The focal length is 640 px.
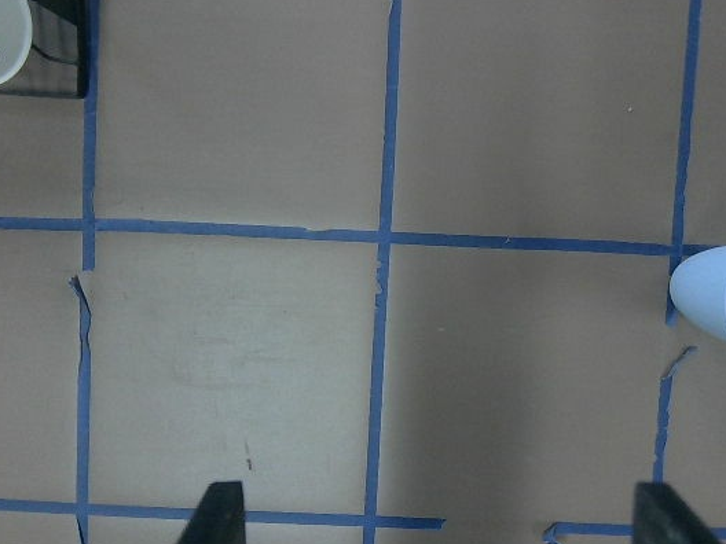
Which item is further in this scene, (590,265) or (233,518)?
(590,265)

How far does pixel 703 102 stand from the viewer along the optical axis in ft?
1.669

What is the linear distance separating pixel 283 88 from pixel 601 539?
0.459 metres

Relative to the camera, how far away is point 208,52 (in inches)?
20.31

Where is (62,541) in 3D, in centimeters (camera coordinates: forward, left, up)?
(54.4, 25.2, -22.7)

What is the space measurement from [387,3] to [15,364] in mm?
424

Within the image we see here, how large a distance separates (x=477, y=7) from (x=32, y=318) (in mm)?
442

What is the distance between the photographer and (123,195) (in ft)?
1.723

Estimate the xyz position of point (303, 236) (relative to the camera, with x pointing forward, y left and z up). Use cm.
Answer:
(52.4, 4.9, 2.9)

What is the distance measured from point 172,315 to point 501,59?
339mm

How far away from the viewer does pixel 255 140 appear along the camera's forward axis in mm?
520

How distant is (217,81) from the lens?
517 millimetres

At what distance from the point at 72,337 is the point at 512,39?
434 mm

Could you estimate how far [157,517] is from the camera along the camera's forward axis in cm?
54.2

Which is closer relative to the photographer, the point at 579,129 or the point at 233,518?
the point at 233,518

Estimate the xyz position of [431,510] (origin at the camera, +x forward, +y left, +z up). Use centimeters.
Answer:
(53.6, -5.7, -20.1)

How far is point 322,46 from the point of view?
513mm

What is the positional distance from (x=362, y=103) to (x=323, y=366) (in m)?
0.217

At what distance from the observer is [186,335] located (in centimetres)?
53.1

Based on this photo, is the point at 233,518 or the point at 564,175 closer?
the point at 233,518

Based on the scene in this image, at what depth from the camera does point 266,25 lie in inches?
20.21
